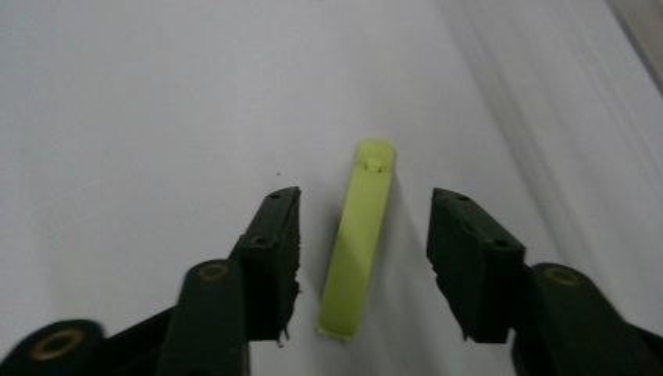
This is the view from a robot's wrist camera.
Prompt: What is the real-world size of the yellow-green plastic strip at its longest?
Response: My estimate is 2.7 in.

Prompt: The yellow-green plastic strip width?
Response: 0.5 in wide.

